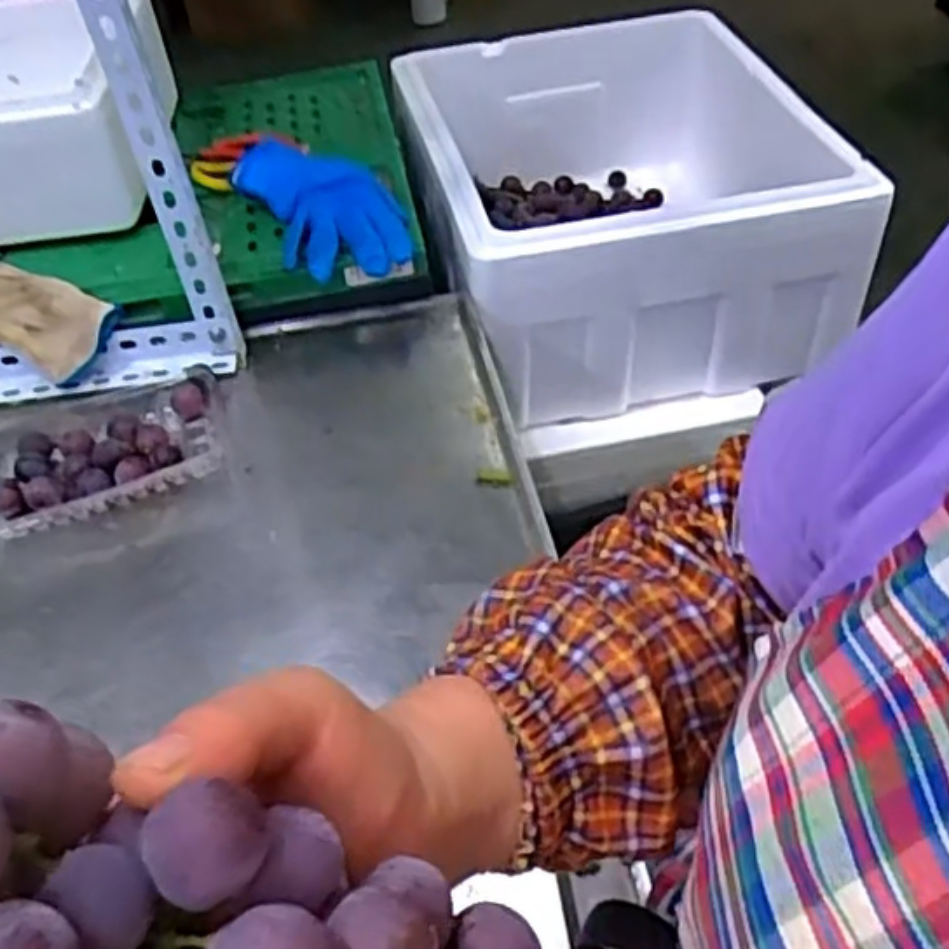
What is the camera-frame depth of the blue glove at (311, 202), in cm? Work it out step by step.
Edges: (277, 139), (369, 276)
Actual span across the view ≈ 14.1 cm
Span in pixels = sqrt((369 - 277)^2 + (276 - 139)^2) = 165 px
Focal length ≈ 980 px
Distance = focal length * actual span / span in pixels = 980 * 14.1 / 165 = 83.7 cm
